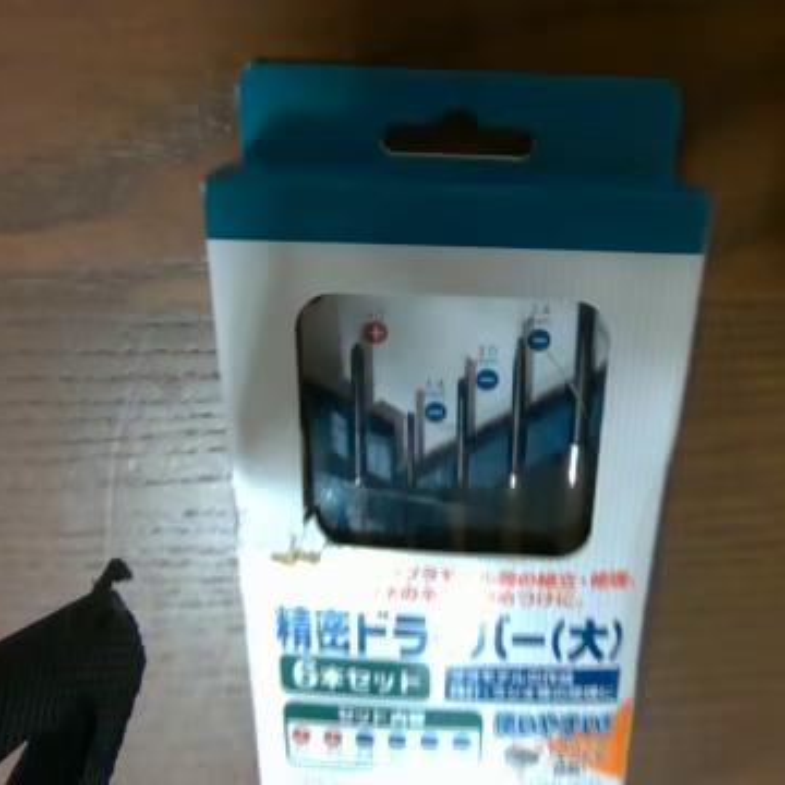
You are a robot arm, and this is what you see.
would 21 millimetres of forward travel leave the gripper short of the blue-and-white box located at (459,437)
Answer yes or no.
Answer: Yes
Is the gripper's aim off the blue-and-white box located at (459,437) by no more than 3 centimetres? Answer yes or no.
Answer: Yes
